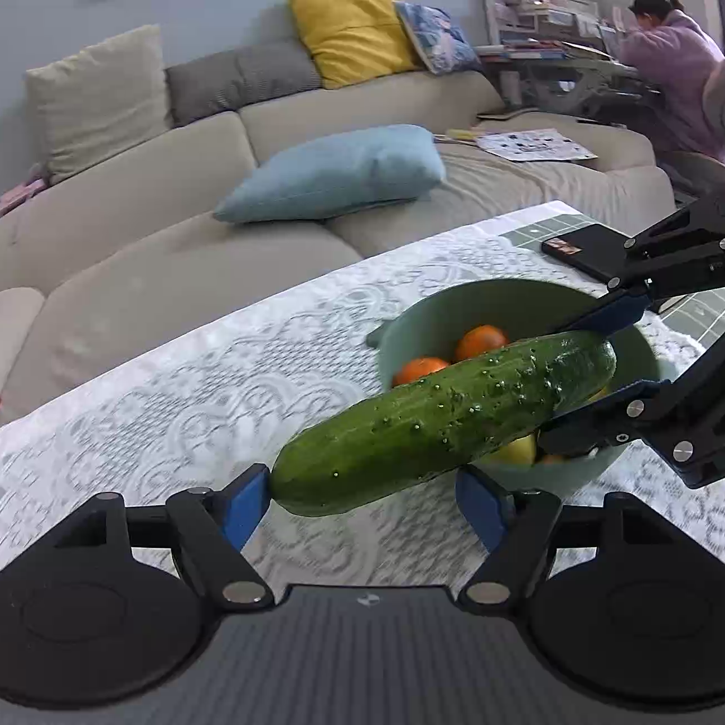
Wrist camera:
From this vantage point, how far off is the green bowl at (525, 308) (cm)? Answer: approx. 33 cm
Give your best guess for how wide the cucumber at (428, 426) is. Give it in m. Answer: approx. 0.03 m
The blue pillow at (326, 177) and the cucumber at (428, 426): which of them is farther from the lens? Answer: the blue pillow
